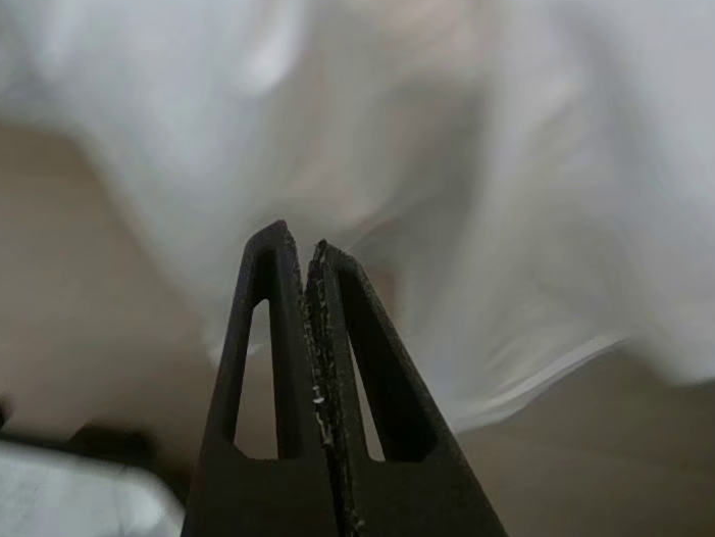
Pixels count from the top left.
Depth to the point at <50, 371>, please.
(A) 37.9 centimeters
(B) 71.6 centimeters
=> B
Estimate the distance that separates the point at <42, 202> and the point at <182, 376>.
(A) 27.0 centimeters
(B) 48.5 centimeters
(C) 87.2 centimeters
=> A
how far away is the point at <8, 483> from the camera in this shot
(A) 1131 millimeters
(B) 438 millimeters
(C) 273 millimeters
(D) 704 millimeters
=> B
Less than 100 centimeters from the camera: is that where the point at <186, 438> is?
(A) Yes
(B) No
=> A
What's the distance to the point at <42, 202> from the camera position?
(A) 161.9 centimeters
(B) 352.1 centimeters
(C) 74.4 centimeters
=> C
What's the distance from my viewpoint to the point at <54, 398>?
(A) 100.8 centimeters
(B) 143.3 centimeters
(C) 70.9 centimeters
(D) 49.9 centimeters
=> C
